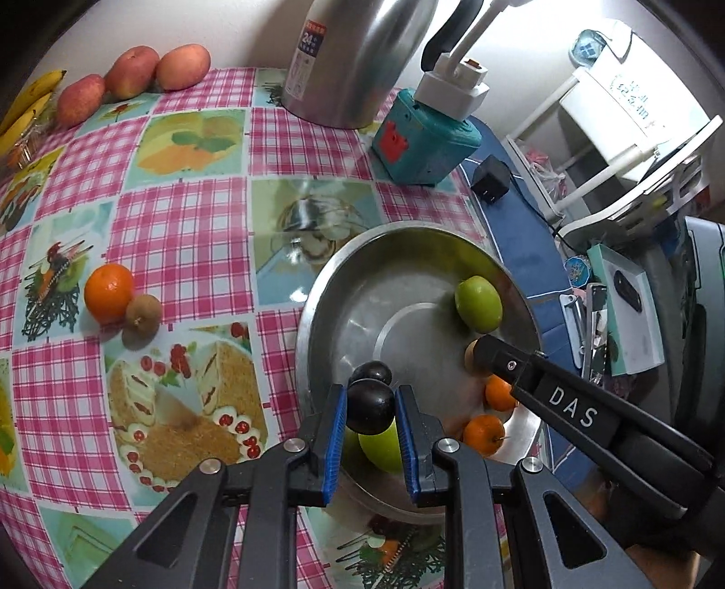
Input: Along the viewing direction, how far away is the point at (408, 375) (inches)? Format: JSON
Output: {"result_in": 8.2}
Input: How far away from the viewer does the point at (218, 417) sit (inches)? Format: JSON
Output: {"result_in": 5.9}
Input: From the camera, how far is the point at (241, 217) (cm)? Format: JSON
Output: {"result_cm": 18.9}
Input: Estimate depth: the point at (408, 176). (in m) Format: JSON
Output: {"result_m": 0.251}
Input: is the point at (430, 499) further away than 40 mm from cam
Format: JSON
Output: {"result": true}
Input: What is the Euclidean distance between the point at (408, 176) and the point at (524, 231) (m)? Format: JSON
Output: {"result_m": 0.206}
